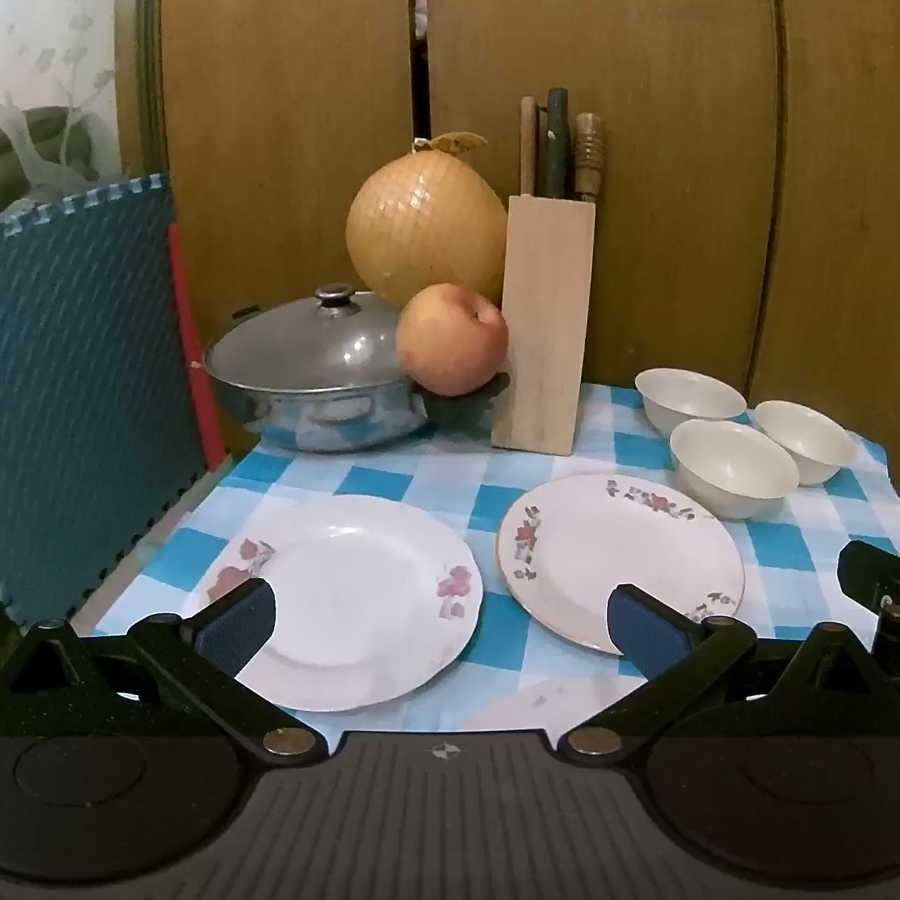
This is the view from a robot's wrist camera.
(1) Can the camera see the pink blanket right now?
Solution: Nope.
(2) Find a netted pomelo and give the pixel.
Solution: column 426, row 225
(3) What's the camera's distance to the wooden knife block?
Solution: Close to 40.7 cm.
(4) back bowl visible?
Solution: Yep.
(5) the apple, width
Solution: The apple: about 8.0 cm.
